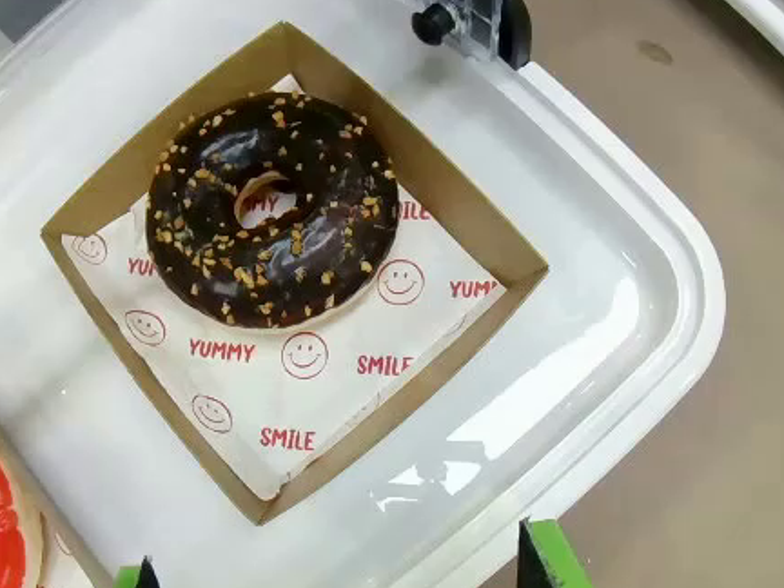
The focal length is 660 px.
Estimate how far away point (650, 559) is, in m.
0.219
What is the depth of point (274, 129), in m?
0.226
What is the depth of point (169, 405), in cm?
22.3
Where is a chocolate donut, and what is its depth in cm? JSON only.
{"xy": [273, 274], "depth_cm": 21.3}
